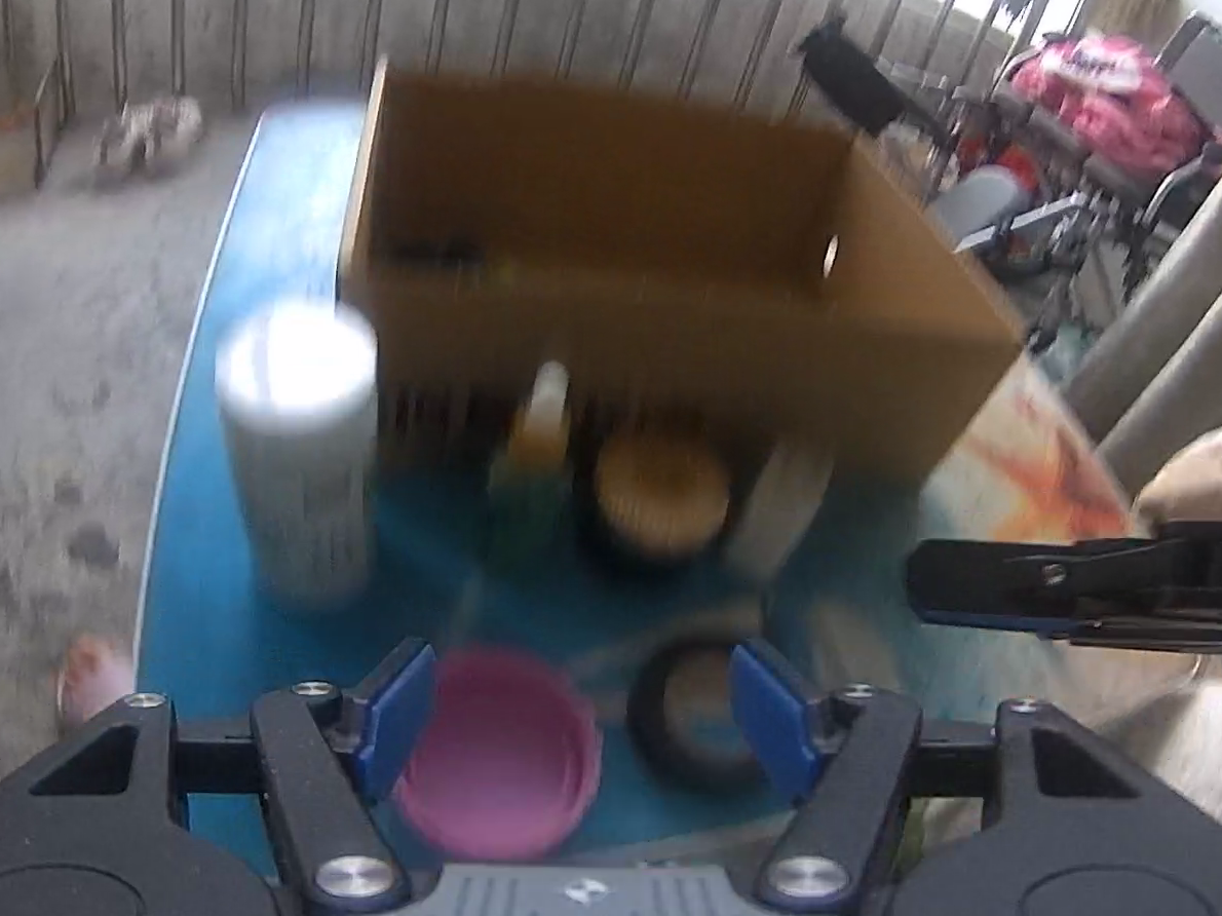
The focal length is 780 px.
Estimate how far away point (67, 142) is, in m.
1.226
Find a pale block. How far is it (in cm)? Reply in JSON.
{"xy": [780, 507], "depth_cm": 30.7}
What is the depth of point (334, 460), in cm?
21.0
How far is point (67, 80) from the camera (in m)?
1.229
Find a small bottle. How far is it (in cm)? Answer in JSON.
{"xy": [541, 432], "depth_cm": 25.6}
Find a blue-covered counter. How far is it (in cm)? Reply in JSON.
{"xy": [203, 476], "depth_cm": 29.1}
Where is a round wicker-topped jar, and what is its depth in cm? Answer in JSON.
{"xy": [659, 492], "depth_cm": 29.2}
